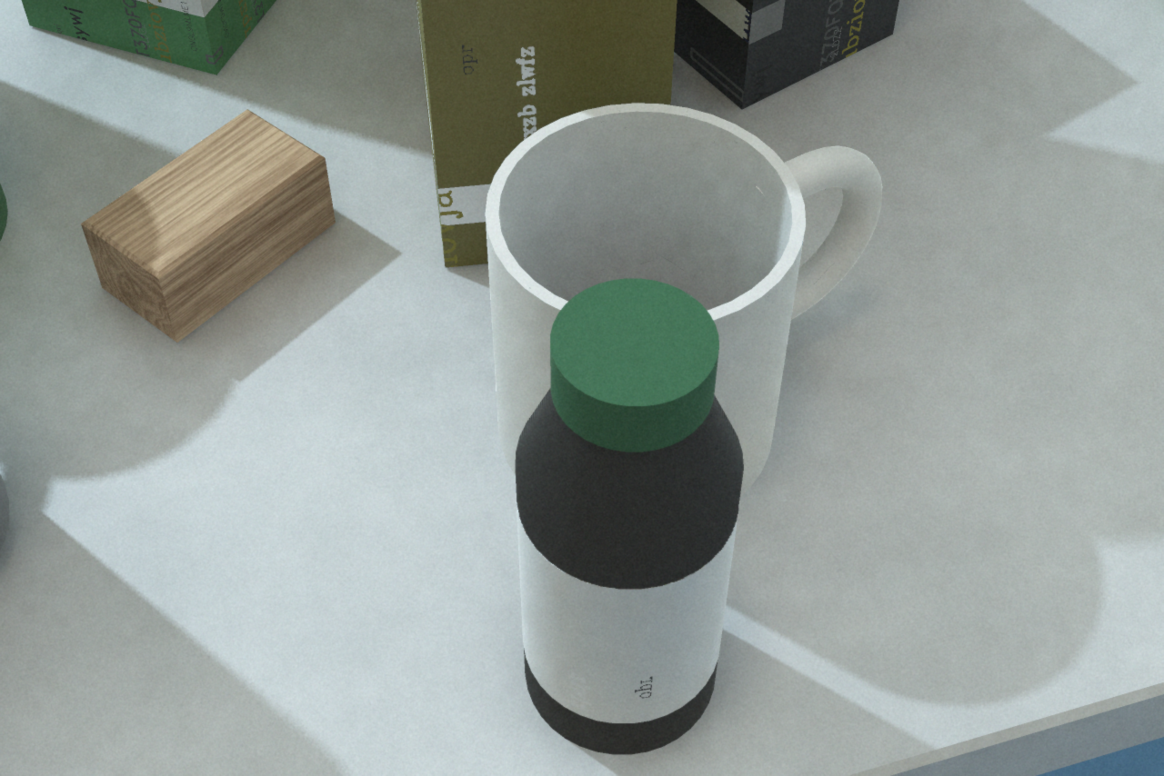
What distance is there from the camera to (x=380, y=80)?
509mm

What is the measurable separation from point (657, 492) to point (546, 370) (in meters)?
0.076

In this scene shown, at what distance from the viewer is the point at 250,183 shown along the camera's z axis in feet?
1.444

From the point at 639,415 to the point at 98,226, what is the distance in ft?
0.684

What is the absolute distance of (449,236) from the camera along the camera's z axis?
1.468 ft

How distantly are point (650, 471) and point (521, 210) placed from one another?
0.114 m

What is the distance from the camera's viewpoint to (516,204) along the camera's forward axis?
383 millimetres

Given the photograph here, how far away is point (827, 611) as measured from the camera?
1.271ft

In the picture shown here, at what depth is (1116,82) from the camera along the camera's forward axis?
1.671 ft

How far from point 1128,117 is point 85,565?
331mm

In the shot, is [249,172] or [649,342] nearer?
[649,342]

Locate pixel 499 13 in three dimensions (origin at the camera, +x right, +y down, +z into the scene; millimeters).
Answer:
(-20, -90, 391)

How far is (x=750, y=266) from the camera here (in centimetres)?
40.4

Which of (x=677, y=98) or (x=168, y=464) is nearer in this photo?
(x=168, y=464)

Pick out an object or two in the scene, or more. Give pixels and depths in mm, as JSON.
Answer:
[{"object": "block", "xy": [210, 223], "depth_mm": 430}]

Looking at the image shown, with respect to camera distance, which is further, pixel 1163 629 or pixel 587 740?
pixel 1163 629

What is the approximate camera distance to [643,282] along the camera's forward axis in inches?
11.67

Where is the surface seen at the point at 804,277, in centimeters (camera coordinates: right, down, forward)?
(5.8, -2.9, 42.2)
